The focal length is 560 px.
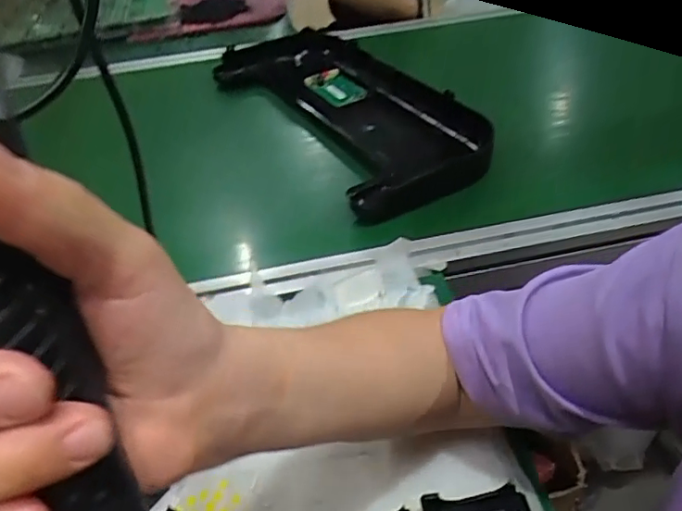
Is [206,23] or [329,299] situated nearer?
[329,299]

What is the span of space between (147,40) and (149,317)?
3.497ft

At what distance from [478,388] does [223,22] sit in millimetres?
959

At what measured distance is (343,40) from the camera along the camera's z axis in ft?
3.01

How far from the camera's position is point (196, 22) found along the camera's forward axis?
1.07 meters

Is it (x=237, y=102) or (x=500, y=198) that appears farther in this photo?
(x=500, y=198)

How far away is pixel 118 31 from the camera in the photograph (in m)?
1.06

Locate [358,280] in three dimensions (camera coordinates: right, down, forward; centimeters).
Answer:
(1.6, 2.3, 51.4)

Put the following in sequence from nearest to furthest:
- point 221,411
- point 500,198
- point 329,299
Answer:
point 221,411 < point 329,299 < point 500,198

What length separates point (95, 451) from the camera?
132mm

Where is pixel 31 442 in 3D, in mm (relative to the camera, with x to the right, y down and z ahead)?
(-70, 42, 125)

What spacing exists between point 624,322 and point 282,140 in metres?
0.62

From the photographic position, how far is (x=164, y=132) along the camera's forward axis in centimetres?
93.4

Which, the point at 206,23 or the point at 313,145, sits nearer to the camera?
the point at 313,145

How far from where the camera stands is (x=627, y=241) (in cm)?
55.6

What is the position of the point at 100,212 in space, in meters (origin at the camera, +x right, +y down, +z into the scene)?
(-0.059, -0.011, 0.137)

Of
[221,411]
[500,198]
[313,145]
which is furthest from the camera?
[500,198]

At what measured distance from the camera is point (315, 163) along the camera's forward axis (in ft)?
2.55

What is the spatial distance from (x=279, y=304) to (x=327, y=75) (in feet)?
1.49

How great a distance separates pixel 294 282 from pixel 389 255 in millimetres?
97

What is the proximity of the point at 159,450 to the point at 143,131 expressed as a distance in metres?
0.86

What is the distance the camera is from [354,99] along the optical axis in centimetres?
79.1

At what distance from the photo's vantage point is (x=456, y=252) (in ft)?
1.79
